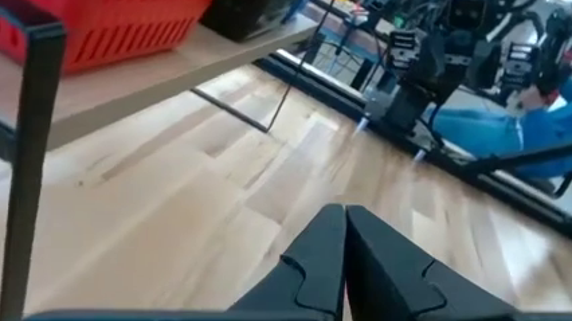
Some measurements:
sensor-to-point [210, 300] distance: 0.297m
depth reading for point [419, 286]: 0.065m
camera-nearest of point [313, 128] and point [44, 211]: point [44, 211]
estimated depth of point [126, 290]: 0.277m
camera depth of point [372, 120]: 0.733m
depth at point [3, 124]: 0.128m
